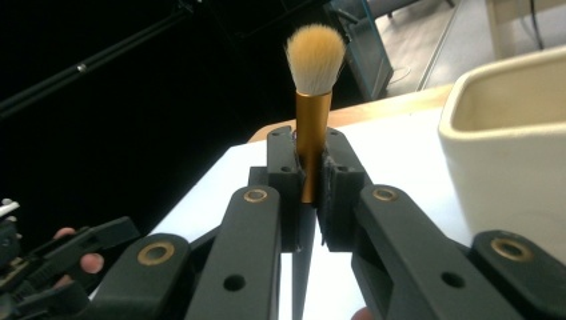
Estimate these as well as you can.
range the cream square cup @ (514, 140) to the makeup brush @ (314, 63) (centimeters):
11.6
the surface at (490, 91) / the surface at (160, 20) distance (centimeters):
142.6
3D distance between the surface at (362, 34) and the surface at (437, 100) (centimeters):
151.2
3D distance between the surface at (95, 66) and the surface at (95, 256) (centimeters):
104.2
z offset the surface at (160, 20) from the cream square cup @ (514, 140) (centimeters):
116.3
